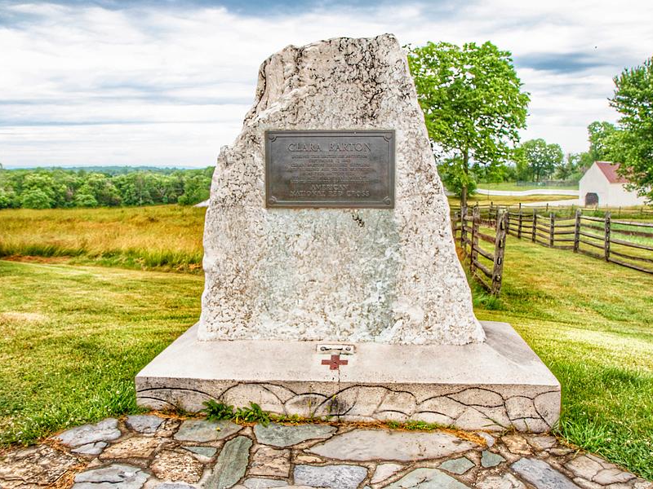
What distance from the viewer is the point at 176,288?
31.8ft

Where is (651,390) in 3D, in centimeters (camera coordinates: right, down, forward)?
(283, 128, 428)

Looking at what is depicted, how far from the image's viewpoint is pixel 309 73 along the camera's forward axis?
4.29 metres

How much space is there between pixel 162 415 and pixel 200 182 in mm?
23628

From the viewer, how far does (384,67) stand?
4.23 metres

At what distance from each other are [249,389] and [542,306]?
24.9 feet

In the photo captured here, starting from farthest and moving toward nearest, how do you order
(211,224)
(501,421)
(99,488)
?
(211,224) > (501,421) > (99,488)

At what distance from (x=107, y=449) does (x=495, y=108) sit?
22804 mm

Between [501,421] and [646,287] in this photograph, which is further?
[646,287]

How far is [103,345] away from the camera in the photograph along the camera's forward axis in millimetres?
5780

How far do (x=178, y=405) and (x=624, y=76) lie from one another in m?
35.6

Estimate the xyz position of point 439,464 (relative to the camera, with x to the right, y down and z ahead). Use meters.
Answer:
(0.74, 1.44, 3.26)

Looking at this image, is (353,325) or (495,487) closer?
(495,487)

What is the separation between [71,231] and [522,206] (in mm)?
39295

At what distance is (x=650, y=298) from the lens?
10811 millimetres

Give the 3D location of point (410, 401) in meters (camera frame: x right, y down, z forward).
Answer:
(0.63, 1.19, 3.76)

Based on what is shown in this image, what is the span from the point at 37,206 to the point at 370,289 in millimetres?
23772

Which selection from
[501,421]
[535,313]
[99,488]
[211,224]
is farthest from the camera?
[535,313]

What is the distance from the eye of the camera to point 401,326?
14.3ft

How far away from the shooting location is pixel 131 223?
17.5 m

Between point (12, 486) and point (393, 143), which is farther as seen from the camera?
point (393, 143)

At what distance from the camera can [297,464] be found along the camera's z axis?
3252mm

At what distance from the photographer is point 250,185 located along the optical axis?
4342 millimetres
